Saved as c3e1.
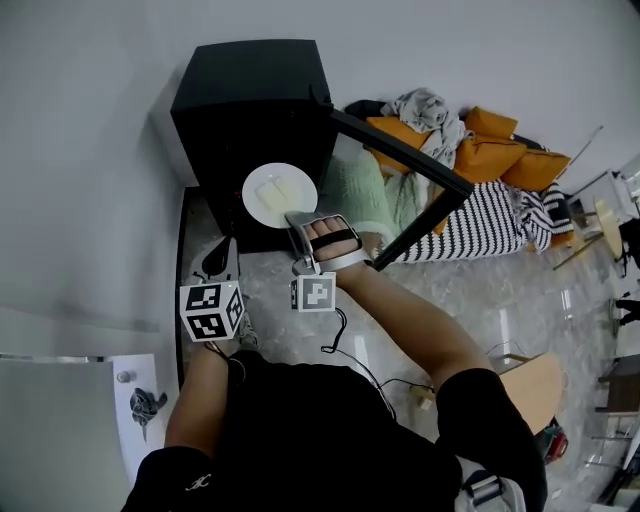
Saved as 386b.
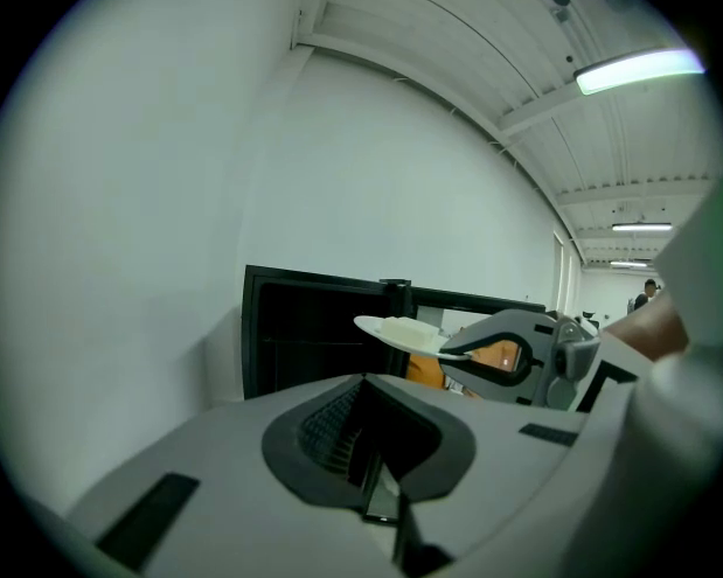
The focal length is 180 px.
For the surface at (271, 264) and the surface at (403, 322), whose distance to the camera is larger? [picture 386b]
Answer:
The surface at (271, 264)
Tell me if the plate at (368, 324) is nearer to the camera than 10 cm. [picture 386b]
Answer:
No
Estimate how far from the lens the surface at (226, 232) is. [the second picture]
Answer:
66.7 cm
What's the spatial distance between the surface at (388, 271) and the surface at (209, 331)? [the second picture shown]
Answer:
95.4 cm
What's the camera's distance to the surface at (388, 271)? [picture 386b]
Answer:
96.9 cm
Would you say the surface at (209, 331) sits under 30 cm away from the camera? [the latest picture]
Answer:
No
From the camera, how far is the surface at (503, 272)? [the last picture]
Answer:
136.8 cm
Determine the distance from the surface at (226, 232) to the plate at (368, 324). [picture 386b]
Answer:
82.3 cm
